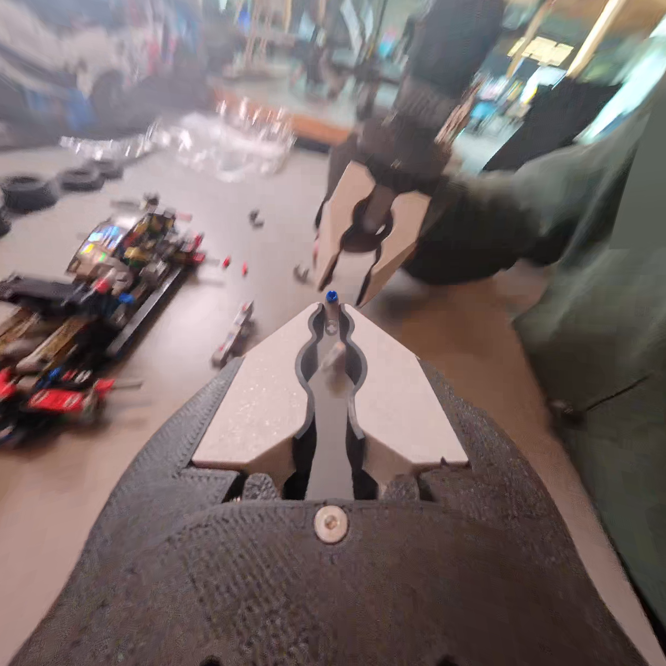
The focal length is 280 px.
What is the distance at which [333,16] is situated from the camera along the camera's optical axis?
1442 millimetres

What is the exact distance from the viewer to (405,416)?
0.076 meters

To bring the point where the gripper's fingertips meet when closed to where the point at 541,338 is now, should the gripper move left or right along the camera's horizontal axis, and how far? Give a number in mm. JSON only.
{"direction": "right", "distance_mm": 215}

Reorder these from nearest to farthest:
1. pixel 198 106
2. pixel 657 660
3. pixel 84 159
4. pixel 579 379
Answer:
pixel 657 660 < pixel 579 379 < pixel 84 159 < pixel 198 106

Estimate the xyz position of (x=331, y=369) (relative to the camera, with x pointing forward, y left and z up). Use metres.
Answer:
(0.243, 0.001, -0.032)

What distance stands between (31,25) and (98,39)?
7.6 centimetres

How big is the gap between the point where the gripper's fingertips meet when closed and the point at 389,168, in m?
0.134

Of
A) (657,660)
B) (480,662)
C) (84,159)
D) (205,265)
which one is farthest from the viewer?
(84,159)

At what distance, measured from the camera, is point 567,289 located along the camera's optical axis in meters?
0.292

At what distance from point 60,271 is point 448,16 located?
0.350 meters

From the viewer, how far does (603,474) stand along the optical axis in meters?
0.200

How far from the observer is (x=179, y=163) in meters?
0.462

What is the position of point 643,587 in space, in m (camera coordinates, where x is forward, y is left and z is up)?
(0.167, -0.186, -0.152)

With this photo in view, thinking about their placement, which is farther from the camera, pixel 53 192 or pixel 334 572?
pixel 53 192

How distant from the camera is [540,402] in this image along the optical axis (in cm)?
26.5

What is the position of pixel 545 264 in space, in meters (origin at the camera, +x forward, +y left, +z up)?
(0.406, -0.309, 0.100)

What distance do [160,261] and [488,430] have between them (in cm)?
29.3

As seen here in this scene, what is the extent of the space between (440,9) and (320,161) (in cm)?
52.0

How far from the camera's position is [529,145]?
0.996m

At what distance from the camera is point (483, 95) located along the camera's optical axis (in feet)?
14.628

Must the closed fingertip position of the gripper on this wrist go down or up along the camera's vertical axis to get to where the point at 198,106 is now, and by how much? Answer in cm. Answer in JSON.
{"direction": "up", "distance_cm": 44.2}

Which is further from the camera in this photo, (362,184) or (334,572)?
(362,184)

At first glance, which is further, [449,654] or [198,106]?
[198,106]

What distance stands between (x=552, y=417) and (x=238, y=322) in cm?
29.3

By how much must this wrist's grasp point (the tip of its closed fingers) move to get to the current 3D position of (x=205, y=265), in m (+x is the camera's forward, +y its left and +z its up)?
(0.151, 0.139, 0.059)

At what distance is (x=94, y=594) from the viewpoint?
1.77 inches

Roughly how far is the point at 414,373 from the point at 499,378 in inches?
9.19
